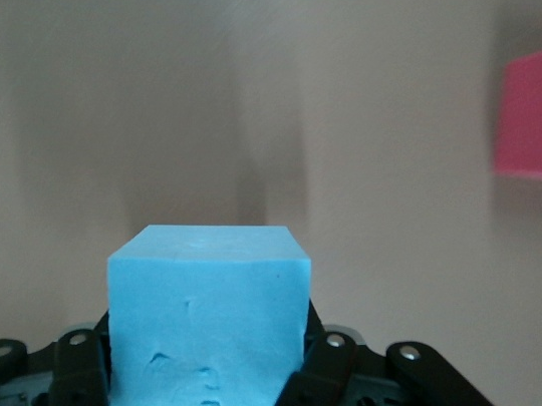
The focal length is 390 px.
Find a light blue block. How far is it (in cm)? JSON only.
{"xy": [209, 300], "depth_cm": 10.8}
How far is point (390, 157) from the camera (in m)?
0.20
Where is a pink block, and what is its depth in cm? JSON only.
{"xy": [528, 129], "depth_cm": 18.7}
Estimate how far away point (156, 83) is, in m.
0.20
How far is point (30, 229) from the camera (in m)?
0.20
